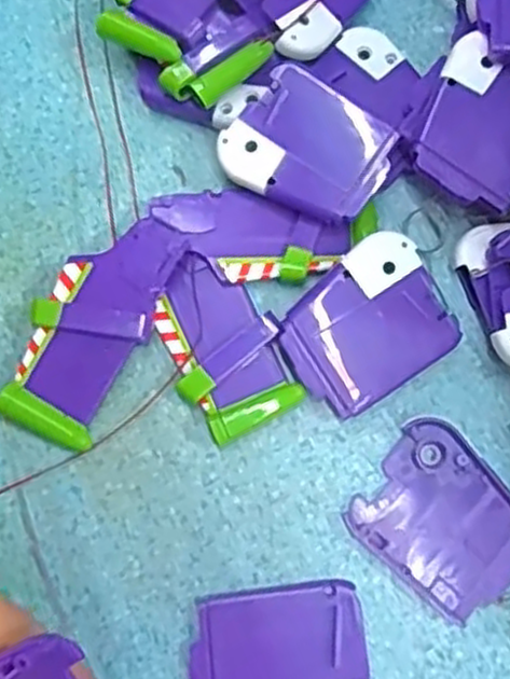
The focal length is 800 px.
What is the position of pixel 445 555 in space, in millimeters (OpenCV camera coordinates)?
(70, 77, 298)

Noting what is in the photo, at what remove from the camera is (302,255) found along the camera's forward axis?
31.1 cm

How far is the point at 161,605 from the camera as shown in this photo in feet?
0.990

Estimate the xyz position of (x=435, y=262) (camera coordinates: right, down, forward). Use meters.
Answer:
(0.073, -0.031, 0.318)

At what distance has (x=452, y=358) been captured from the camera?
0.312 metres

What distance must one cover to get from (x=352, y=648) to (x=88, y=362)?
138 mm

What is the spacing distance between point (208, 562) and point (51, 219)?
14.7 cm

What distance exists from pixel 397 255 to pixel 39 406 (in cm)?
14.5

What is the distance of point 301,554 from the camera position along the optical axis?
30.2 cm

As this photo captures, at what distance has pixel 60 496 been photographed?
0.310 metres

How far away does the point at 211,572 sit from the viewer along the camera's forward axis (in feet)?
0.994

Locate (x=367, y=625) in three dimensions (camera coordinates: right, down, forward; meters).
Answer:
(0.041, 0.101, 0.297)

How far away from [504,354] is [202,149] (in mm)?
149

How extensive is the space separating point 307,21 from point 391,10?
1.96 inches

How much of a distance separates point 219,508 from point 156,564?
2.9 centimetres

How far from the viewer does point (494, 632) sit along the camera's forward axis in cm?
29.5

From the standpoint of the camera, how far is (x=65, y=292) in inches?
12.14

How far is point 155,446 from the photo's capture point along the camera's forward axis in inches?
12.26
